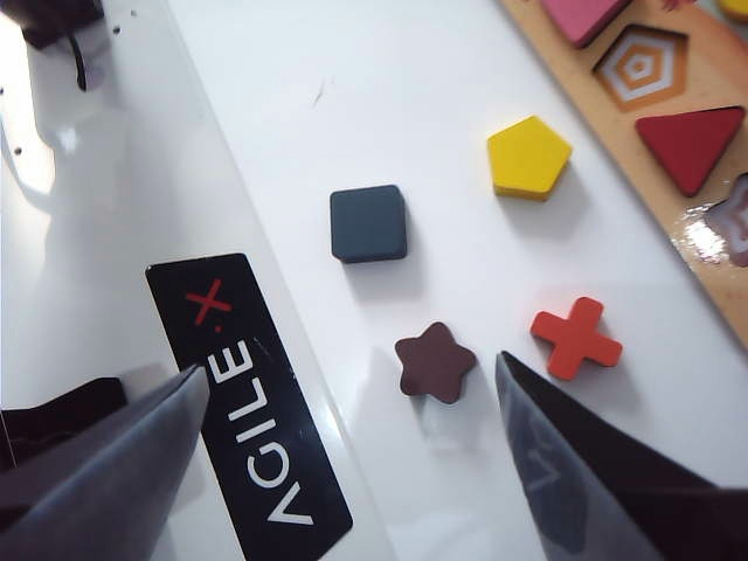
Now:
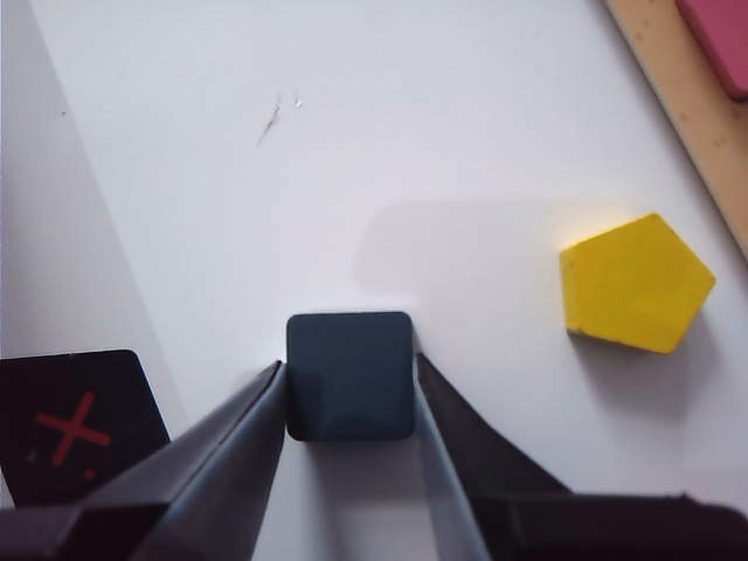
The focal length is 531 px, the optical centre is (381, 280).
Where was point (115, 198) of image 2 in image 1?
[236, 144]
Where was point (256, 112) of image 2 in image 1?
[312, 89]
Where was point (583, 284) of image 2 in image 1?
[495, 158]
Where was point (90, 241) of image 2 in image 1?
[216, 189]
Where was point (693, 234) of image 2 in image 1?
[565, 128]
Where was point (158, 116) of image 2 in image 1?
[258, 97]
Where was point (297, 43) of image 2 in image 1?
[334, 49]
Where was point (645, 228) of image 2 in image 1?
[528, 124]
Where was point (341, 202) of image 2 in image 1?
[361, 133]
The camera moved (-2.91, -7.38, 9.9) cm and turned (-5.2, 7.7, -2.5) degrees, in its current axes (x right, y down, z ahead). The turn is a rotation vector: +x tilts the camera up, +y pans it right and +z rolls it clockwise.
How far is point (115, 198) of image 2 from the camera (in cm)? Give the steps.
Same point in image 1: (236, 144)
Lens distortion: small
Without the rotation = (236, 144) rotated by (5.2, -7.7, 2.5) degrees = (158, 75)
Disparity in y = 75 − 198 = -123 px
Pixels from centre = 75 − 280 = -205 px
Depth = (focal length × move down − pixels from centre × move ahead) / disparity = (531 × (-7.38) − (-205) × 9.9) / (-123) = (-3918.78 − (-2029.5)) / (-123) = -1889.28 / (-123) = 15.4 cm
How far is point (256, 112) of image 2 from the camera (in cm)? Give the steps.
Same point in image 1: (312, 89)
Lens distortion: small
Without the rotation = (312, 89) rotated by (5.2, -7.7, 2.5) degrees = (244, 22)
Disparity in y = 22 − 112 = -90 px
Pixels from centre = 22 − 280 = -258 px
Depth = (focal length × move down − pixels from centre × move ahead) / disparity = (531 × (-7.38) − (-258) × 9.9) / (-90) = (-3918.78 − (-2554.2)) / (-90) = -1364.58 / (-90) = 15.2 cm
